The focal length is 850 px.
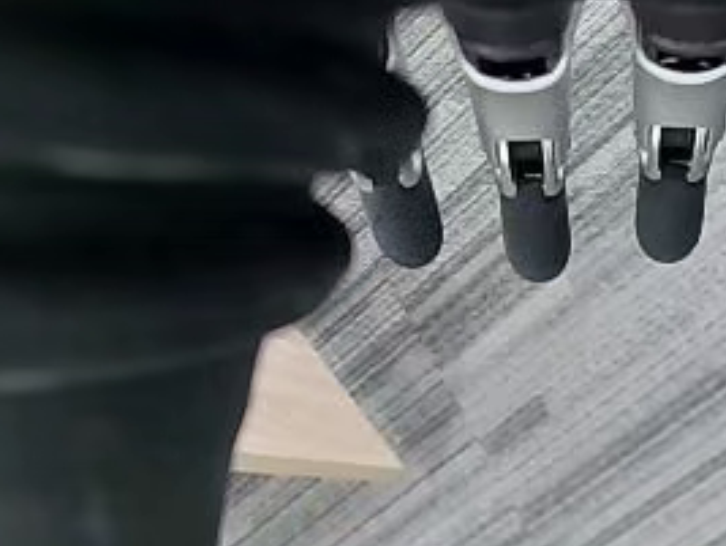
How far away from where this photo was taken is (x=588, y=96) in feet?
2.35

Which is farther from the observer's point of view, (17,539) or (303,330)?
(303,330)

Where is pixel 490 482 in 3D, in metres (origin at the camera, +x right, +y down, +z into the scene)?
(0.104, 0.173, 0.697)

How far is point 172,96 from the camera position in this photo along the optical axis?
0.05 metres

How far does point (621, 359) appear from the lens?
25.63 inches

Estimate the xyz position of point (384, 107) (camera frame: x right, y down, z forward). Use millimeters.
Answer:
(2, -12, 71)

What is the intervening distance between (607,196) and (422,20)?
258mm

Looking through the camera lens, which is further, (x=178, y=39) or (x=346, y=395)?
(x=346, y=395)

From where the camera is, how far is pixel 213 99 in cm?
5.5

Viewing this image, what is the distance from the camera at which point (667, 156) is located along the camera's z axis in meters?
0.16

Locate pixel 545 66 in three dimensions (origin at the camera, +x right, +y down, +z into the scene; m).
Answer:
(0.025, -0.028, 0.122)

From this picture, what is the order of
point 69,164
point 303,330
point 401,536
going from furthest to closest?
1. point 303,330
2. point 401,536
3. point 69,164

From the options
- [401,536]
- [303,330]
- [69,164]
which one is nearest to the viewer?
[69,164]

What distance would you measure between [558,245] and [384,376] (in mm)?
609

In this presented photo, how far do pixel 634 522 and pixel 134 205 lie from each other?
2.079ft

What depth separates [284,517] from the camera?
2.699 ft

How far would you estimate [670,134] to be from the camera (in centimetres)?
15.4

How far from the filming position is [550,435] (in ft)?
2.21

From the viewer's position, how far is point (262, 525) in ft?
2.74

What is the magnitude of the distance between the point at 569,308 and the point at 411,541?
0.25 metres

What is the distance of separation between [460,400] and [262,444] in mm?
202
